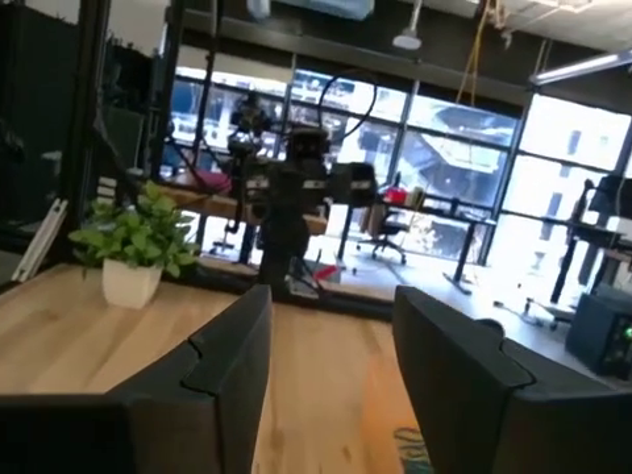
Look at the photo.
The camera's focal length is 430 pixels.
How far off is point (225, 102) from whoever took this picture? About 388.5 centimeters.
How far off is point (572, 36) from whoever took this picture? About 425.6 centimeters.
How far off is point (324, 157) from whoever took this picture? About 61.7 centimeters.
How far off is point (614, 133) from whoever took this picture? About 452.0 centimeters.
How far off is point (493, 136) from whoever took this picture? About 458.6 centimeters.
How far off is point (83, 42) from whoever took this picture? About 64.8 centimeters.
